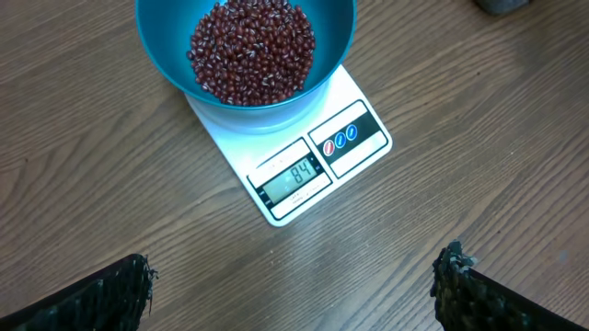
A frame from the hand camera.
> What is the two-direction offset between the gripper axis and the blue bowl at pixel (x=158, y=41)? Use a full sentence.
The in-plane displacement from the gripper axis to the blue bowl at pixel (x=158, y=41) amounts to 10.8 centimetres left and 5.7 centimetres up.
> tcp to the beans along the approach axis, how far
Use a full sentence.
The approach-axis offset between the TCP and the beans is 22.2 centimetres.
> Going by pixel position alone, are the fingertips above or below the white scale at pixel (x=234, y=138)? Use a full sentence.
In the photo, the fingertips are below the white scale at pixel (x=234, y=138).
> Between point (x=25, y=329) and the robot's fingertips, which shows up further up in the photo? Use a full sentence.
In the photo, the robot's fingertips appear further up.
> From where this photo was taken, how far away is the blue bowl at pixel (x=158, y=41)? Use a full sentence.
By my estimate, the blue bowl is 23.5 centimetres from the camera.
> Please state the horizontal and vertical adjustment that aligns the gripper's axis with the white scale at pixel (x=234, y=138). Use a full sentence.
Aligning the claw with the white scale at pixel (x=234, y=138) in the end effector's frame takes 5.9 centimetres left and 3.1 centimetres down.
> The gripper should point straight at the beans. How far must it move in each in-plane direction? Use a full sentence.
The gripper is lined up with the beans once it moves 3.9 centimetres left and 4.7 centimetres up.
